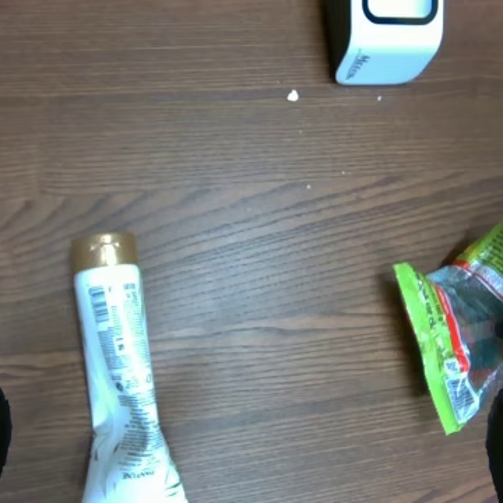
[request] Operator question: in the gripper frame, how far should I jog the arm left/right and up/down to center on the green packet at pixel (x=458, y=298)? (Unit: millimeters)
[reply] Right by 187 mm, down by 135 mm
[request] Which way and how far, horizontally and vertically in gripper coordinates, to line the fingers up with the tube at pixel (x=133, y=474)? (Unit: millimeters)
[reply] Left by 73 mm, down by 196 mm
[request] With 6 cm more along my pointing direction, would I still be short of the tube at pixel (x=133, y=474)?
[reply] Yes
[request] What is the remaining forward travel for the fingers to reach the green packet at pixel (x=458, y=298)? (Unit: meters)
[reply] 0.264 m
